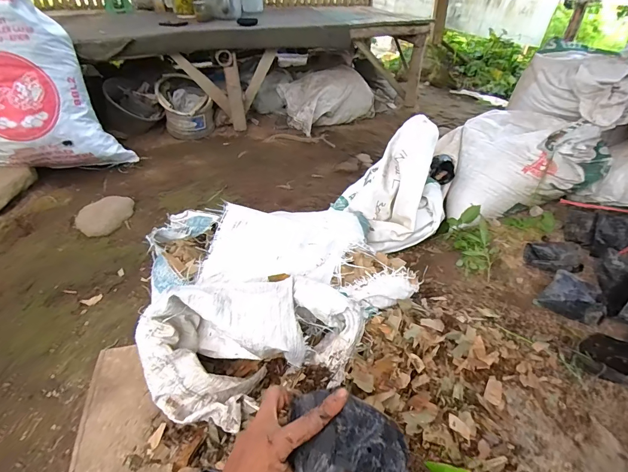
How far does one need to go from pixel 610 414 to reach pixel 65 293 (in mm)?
1234

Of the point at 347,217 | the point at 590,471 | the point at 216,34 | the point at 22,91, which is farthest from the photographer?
the point at 216,34

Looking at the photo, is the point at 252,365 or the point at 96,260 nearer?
the point at 252,365

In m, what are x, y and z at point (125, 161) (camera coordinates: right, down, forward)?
(-0.782, -0.309, 1.413)

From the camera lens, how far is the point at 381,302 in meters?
0.722

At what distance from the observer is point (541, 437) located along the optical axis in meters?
0.605

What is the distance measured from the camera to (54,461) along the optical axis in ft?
1.994

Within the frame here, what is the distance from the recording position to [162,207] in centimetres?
121.3

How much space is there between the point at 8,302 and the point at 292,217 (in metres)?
0.752

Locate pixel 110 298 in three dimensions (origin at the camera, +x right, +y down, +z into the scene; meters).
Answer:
(-0.539, 0.166, 0.905)

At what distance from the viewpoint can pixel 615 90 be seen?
991 mm

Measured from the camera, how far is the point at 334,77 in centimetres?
181.9

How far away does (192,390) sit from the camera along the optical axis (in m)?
0.605

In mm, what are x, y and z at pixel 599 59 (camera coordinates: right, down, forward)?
(853, -528, 1018)

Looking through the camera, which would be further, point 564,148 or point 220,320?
point 564,148

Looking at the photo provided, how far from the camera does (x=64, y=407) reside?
0.691m

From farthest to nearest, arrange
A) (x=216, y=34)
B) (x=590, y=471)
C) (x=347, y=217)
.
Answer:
1. (x=216, y=34)
2. (x=347, y=217)
3. (x=590, y=471)

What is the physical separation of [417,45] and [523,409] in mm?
1743

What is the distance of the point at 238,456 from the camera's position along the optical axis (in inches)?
12.22

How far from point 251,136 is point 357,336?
1.361m

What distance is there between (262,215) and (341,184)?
0.748 m

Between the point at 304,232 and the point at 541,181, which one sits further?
the point at 541,181

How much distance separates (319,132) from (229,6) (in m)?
0.729
